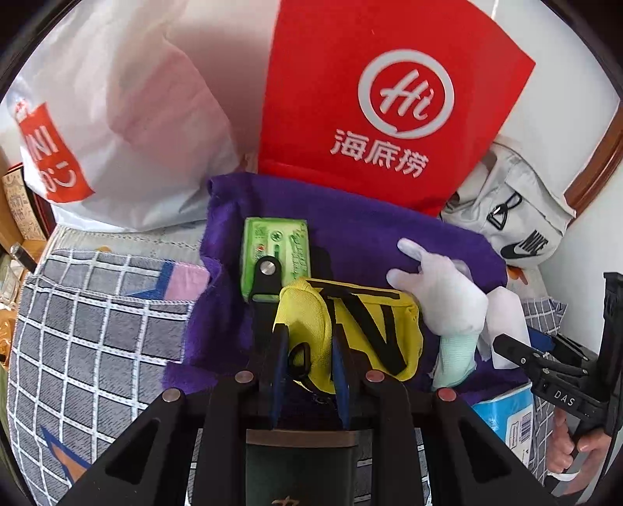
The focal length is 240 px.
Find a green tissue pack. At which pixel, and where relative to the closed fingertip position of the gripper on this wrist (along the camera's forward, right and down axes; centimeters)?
(277, 253), offset (6.0, -2.4, -4.8)

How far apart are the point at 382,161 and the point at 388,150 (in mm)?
13

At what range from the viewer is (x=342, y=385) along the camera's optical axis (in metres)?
0.082

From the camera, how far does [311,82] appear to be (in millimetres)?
144

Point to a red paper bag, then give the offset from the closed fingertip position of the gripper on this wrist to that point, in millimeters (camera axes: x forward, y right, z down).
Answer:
[389,105], offset (24, 68, -170)

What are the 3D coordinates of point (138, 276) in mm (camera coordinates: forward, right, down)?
(177, -153, 5)

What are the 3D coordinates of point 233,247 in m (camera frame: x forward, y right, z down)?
(0.183, -0.059, -0.018)

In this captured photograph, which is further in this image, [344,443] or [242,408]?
[344,443]

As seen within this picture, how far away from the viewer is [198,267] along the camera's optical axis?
0.199m

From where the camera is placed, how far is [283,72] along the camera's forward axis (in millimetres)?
137

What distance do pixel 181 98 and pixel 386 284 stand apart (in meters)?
0.241

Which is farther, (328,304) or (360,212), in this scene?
(360,212)

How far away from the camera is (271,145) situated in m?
0.201

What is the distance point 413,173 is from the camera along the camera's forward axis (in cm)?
21.3

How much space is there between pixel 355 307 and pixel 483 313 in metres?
0.122

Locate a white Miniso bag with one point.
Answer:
(117,117)

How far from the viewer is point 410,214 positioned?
0.820ft

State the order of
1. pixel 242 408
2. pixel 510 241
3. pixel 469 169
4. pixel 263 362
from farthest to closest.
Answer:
pixel 510 241 → pixel 469 169 → pixel 263 362 → pixel 242 408

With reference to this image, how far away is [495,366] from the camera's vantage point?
0.172 meters

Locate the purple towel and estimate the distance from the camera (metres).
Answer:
(351, 230), 0.246 metres

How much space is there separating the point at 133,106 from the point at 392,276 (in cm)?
24.6
